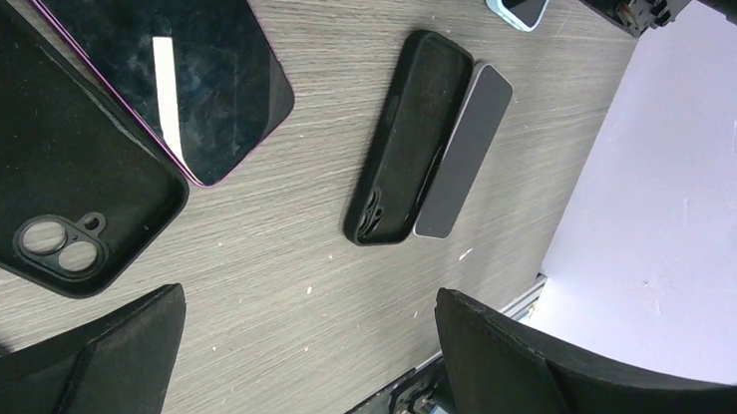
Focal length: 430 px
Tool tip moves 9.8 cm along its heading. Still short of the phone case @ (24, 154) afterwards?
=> nope
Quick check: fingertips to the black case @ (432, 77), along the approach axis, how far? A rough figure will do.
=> 20 cm
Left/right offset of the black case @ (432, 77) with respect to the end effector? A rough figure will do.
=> 8 cm right
